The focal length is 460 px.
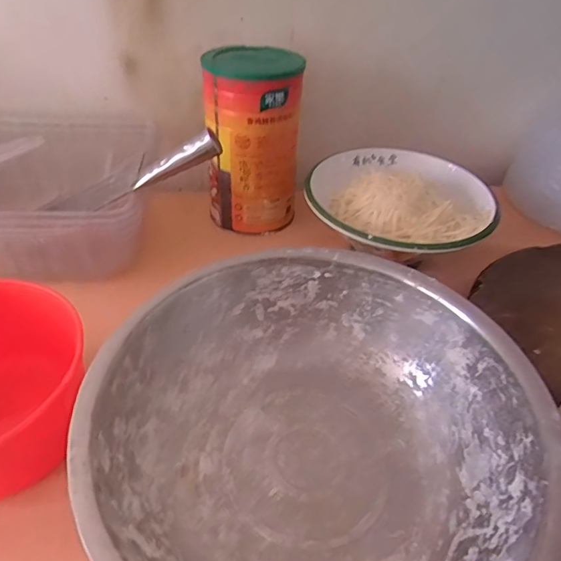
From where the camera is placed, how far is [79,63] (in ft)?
2.098

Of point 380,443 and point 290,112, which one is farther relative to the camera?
point 290,112

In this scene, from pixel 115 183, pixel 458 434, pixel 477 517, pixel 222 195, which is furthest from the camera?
pixel 222 195

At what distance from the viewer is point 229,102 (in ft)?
1.843

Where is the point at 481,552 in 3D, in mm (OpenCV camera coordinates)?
(141, 190, 319)

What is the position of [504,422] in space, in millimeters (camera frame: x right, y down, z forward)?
(180, 114, 366)

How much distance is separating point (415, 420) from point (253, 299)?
198 mm

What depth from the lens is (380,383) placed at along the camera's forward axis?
468mm

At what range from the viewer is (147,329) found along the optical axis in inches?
15.49

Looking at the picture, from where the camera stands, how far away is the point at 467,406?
1.340 feet

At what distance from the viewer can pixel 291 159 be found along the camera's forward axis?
2.005 ft

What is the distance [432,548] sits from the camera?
0.351m

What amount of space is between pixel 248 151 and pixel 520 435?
16.67 inches

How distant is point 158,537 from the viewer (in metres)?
0.330

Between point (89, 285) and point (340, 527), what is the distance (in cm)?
39.4

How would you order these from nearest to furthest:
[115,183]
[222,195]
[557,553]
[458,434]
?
[557,553] < [458,434] < [115,183] < [222,195]

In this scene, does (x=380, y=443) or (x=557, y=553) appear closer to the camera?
(x=557, y=553)

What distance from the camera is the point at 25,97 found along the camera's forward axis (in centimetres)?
66.3

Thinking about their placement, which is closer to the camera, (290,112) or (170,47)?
(290,112)

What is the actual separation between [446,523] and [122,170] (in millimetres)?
501

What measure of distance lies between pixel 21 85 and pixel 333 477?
2.192ft

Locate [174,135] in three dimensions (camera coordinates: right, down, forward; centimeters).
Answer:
(-16.1, -22.2, 69.5)

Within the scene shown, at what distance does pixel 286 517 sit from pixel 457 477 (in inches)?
5.82
